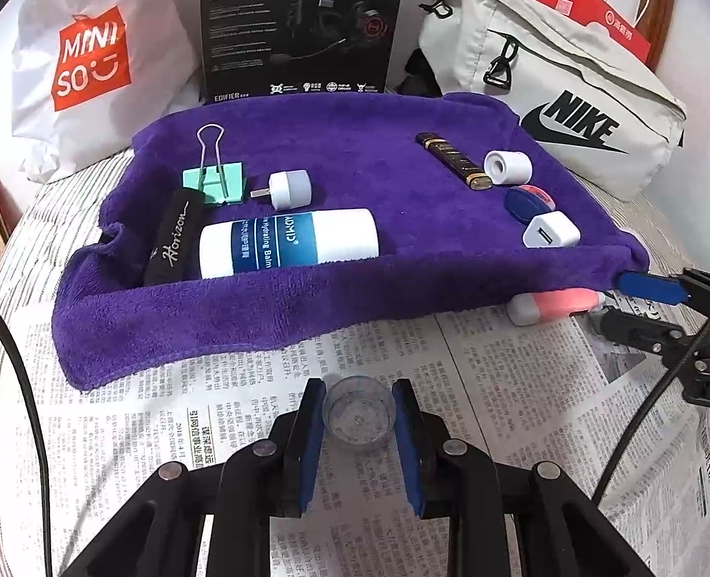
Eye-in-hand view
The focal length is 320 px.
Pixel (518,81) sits 24.5 cm from the camera.
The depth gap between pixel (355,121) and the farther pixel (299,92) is 5.5 cm.
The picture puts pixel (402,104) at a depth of 25.5 cm.
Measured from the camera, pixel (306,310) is 12.4 cm away.
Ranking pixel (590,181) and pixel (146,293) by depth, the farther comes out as pixel (590,181).
